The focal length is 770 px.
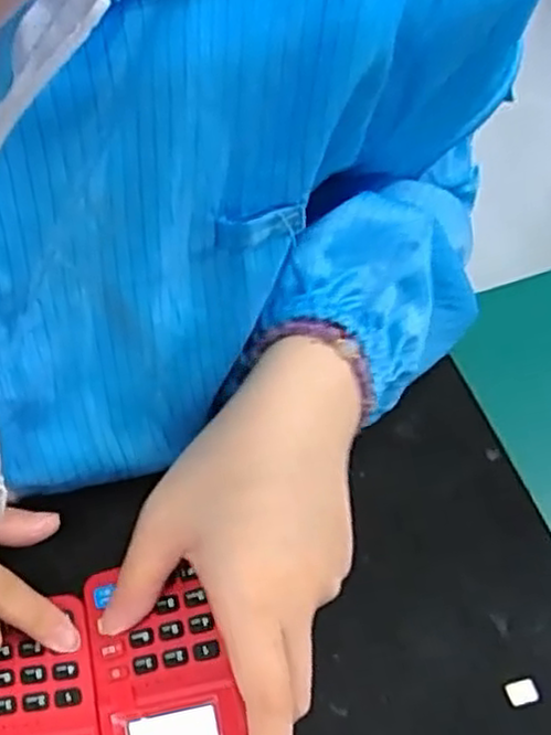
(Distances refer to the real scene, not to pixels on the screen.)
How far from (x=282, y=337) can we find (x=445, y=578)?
0.139 m

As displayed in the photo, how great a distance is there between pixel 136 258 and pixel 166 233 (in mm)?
14

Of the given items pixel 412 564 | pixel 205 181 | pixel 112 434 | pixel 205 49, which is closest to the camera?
pixel 205 49

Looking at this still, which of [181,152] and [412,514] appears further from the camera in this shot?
[412,514]

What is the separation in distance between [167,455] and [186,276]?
0.081 meters

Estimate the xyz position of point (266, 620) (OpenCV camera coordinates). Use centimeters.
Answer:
(-0.3, 9.0, 26.6)

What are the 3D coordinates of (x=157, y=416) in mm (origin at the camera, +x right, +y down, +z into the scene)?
(-50, 21, 322)

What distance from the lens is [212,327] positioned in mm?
313

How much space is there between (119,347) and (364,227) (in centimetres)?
11.4

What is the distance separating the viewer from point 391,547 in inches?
14.28

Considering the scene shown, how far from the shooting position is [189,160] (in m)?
0.265

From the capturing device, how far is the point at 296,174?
28.1 cm

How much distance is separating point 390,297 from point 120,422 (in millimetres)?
120

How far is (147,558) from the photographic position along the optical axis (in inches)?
11.45

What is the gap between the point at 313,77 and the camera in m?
0.266

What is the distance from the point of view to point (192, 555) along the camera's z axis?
287 millimetres

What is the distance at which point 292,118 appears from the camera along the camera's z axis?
0.273 meters

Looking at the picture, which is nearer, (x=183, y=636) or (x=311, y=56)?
(x=311, y=56)

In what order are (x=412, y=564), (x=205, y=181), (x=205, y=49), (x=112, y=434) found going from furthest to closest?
(x=412, y=564) > (x=112, y=434) > (x=205, y=181) > (x=205, y=49)

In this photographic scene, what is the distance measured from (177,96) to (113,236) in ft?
0.154

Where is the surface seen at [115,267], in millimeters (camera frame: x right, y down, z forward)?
(-57, -34, 270)

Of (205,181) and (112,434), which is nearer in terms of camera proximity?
(205,181)

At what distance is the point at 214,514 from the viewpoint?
0.281 m
